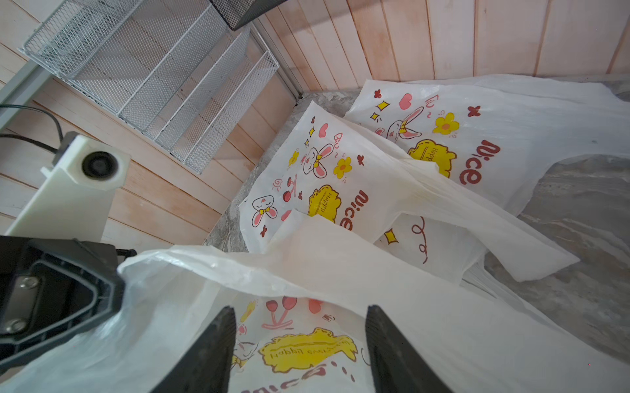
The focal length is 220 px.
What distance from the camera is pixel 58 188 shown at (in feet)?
0.45

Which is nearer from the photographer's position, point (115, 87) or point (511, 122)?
point (511, 122)

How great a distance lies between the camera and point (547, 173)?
0.25 metres

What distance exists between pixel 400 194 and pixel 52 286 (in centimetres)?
33.3

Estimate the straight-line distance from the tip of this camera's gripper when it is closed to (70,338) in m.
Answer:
0.13

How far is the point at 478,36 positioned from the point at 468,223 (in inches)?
11.19

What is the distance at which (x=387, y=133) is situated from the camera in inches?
15.69

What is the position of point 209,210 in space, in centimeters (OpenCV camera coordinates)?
(-28.6, 4.9, 68.1)

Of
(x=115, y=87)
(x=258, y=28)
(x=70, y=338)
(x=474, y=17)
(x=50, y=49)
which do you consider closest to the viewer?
(x=70, y=338)

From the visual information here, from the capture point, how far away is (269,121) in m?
0.69

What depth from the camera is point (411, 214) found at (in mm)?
294

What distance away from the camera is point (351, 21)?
1.434 ft

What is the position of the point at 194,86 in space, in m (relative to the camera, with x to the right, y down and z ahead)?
(-0.250, -0.232, 0.511)

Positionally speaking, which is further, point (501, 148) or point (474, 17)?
point (474, 17)

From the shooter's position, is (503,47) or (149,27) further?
(149,27)

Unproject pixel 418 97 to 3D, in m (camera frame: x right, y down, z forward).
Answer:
(0.204, -0.157, 0.385)

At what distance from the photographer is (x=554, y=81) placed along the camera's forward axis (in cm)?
27.3

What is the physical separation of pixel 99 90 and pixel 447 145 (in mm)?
614

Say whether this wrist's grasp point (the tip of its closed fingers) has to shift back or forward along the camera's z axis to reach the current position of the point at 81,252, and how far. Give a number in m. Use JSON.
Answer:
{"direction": "forward", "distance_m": 0.035}

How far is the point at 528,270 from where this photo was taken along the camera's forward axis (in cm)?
22.1

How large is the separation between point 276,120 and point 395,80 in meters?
0.36

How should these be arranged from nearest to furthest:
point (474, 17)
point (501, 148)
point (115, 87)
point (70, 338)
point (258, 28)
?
point (70, 338) → point (501, 148) → point (474, 17) → point (115, 87) → point (258, 28)

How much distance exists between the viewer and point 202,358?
2.55 inches

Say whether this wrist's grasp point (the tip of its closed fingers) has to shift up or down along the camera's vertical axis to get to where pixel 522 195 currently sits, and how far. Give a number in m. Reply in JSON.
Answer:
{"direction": "up", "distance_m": 0.049}

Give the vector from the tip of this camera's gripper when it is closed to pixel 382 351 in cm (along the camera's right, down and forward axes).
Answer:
(2.9, 0.4, -1.4)

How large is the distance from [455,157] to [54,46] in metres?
0.65

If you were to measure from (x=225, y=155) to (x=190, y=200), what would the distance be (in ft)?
0.52
